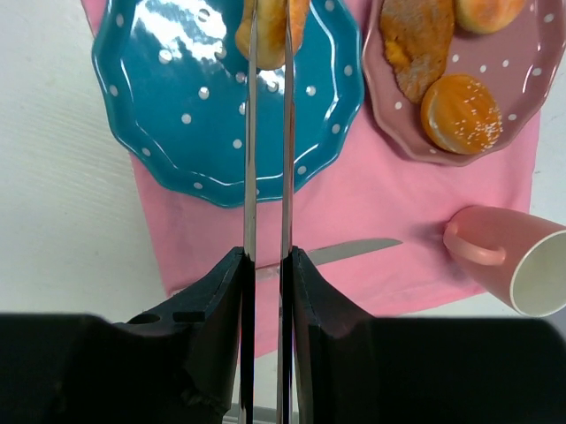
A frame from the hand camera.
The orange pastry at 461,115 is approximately 6.2cm in width.
